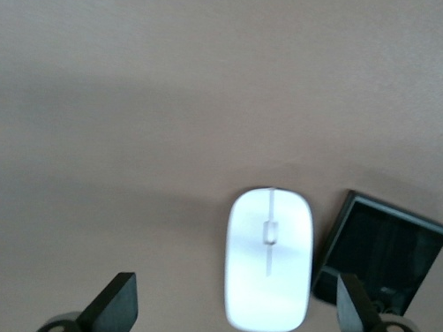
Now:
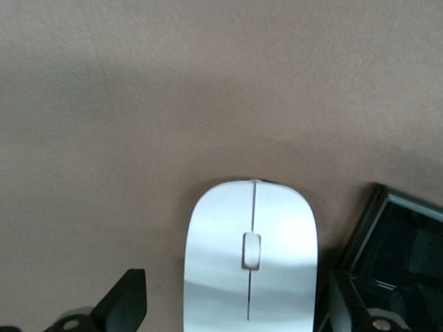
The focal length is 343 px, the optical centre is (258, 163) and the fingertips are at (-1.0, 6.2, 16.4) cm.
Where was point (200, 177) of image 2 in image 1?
[235, 186]
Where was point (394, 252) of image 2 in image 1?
[360, 234]
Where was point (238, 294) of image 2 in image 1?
[261, 260]
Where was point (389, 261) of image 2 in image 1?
[357, 240]
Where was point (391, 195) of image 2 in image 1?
[357, 197]
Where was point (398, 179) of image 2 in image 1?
[363, 187]
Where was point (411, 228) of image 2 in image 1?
[370, 218]
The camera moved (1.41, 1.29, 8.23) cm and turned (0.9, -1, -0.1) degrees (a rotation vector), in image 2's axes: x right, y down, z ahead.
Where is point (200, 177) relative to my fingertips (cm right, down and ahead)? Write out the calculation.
Match in image 1: (235, 186)
Lens distortion: small
With the camera's turn undone = (235, 186) rotated by (-0.9, 1, 0.1) degrees = (241, 191)
Disparity in x = 241 - 200 = 41 px
Pixels from centre = 241 - 258 = -17 px
Depth = (focal length * move right - pixels from centre * move ahead) / disparity = (343 * 1.41 - (-17) * 8.23) / 41 = (483.63 - (-139.91)) / 41 = 623.54 / 41 = 15.2 cm
Right of the camera = (x - centre x) * depth / focal length = (200 - 258) * 15.2 / 343 = -2.6 cm
Down from the camera = (y - centre y) * depth / focal length = (177 - 163) * 15.2 / 343 = 0.6 cm
Offset = (right, down, depth) - fingertips = (-2.6, 0.6, 15.2) - (-1.0, 6.2, 16.4) = (-1.6, -5.6, -1.2) cm
Between the fingers? no
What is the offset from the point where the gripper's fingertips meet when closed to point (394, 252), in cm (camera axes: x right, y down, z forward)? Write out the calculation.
Match in image 1: (360, 234)
Lens distortion: small
With the camera's turn undone = (360, 234) rotated by (-0.9, 1, 0.1) degrees = (367, 240)
Disparity in x = 367 - 394 = -27 px
Pixels from centre = 367 - 258 = 109 px
Depth = (focal length * move right - pixels from centre * move ahead) / disparity = (343 * 1.41 - 109 * 8.23) / (-27) = (483.63 - 897.07) / (-27) = -413.44 / (-27) = 15.3 cm
Right of the camera = (x - centre x) * depth / focal length = (394 - 258) * 15.3 / 343 = 6.1 cm
Down from the camera = (y - centre y) * depth / focal length = (252 - 163) * 15.3 / 343 = 4.0 cm
Offset = (right, down, depth) - fingertips = (6.1, 4.0, 15.3) - (-1.0, 6.2, 16.4) = (7.1, -2.2, -1.1) cm
Between the fingers? no
